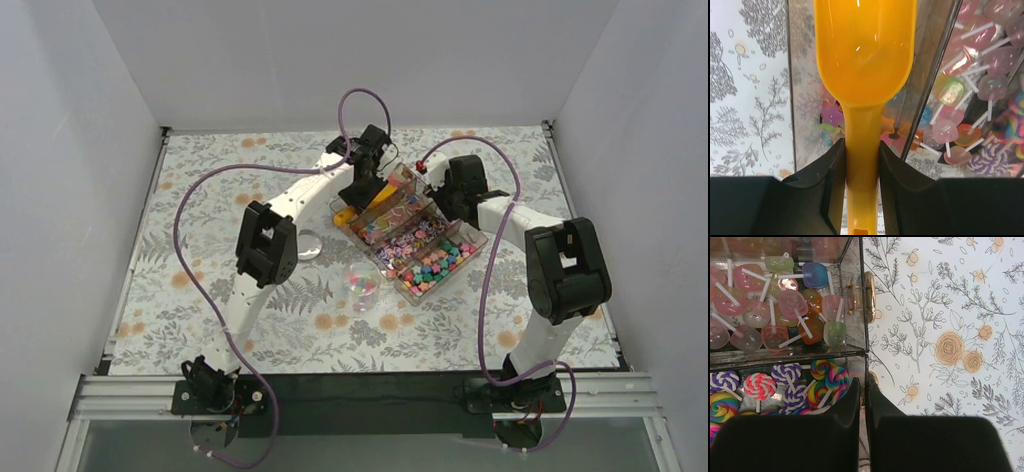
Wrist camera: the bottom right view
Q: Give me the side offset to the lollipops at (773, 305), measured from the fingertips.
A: left 6.8 cm
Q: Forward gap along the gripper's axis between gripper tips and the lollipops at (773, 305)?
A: 3.9 cm
